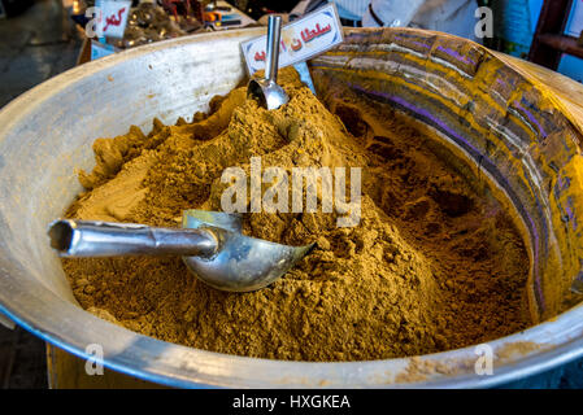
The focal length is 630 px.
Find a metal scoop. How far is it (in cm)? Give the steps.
Pixel: (188, 241)
Edge pixels: (48, 231), (297, 260)
Size in the image = sqrt((297 - 48)**2 + (260 - 231)**2) = 251 px
True size ~ 24.1 cm
Distance from the camera = focal length * true size / size in the image = 630 * 24.1 / 251 = 60.5 cm
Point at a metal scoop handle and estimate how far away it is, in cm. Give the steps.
Pixel: (127, 240)
Edge pixels: (49, 236), (217, 243)
Size in the image = sqrt((217 - 49)**2 + (243 - 236)**2) = 168 px
True size ~ 13.1 cm
Distance from the camera = focal length * true size / size in the image = 630 * 13.1 / 168 = 49.1 cm
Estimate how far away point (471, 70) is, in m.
0.830
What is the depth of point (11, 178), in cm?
70.9
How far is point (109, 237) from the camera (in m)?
0.486
